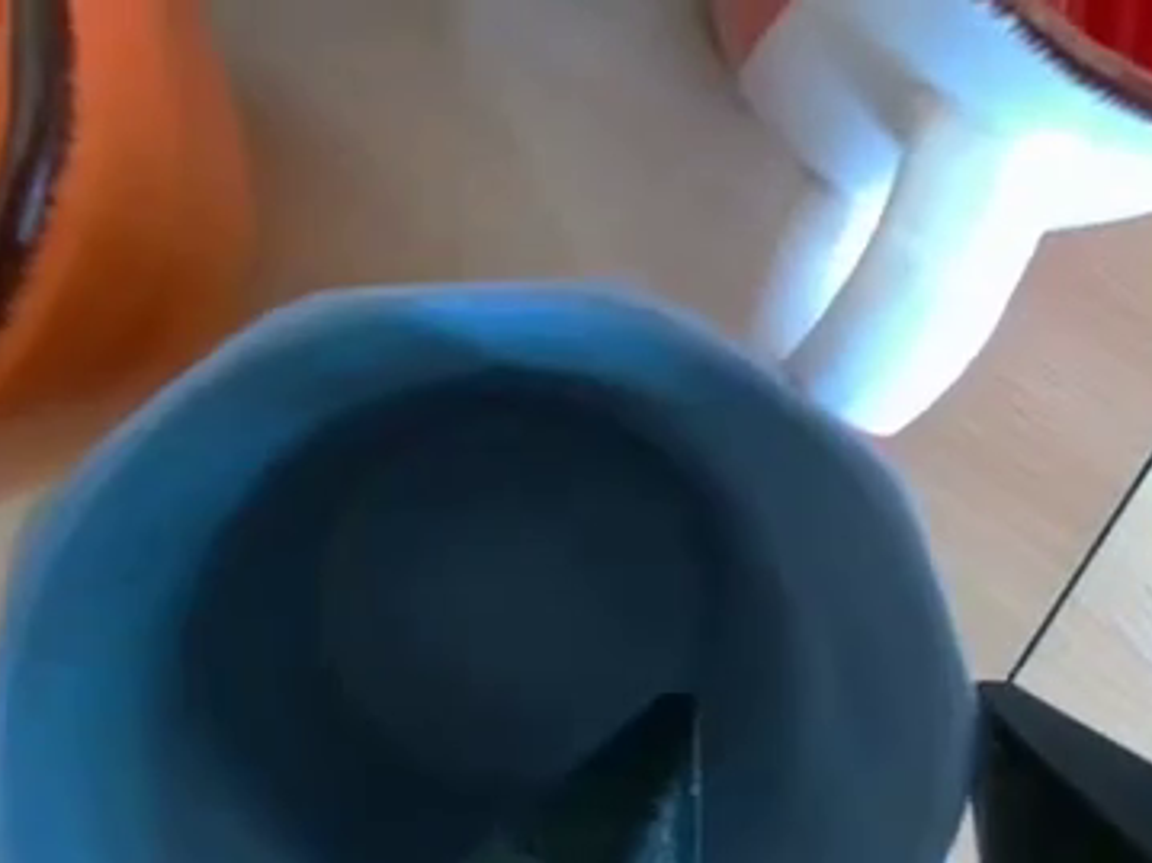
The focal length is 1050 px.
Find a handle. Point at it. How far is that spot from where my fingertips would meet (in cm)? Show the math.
Where the fingertips would meet: at (830, 755), depth: about 10.9 cm
Handle: at (893, 341), depth: about 10.4 cm
Forward = object depth - fingertip depth = 10.4 - 10.9 = -0.5 cm
Right of the fingertips: about 0.6 cm
Down from the fingertips: about -4.2 cm
Distance = sqrt(forward^2 + right^2 + down^2) = sqrt((-0.5)^2 + 0.6^2 + (-4.2)^2) = 4.3 cm
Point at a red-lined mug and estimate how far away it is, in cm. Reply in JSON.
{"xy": [999, 123], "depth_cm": 9.2}
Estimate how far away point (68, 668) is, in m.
0.091
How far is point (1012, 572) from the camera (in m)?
0.200
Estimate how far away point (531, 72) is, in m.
0.174
